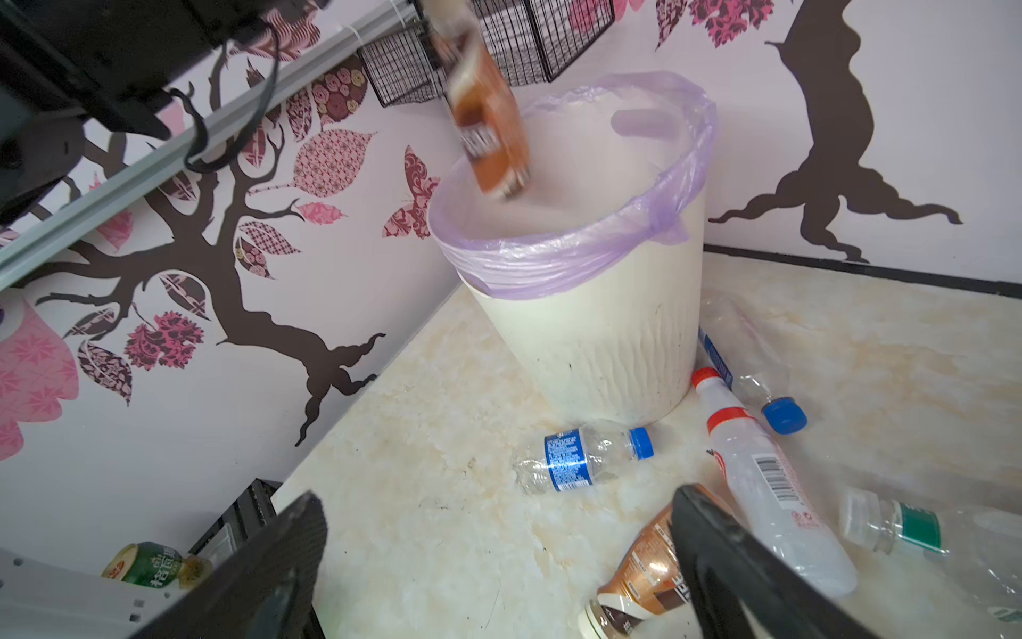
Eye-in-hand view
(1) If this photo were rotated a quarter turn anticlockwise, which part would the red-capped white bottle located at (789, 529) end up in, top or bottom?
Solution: top
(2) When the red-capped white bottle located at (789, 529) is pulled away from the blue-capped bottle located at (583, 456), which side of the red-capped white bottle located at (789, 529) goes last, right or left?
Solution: left
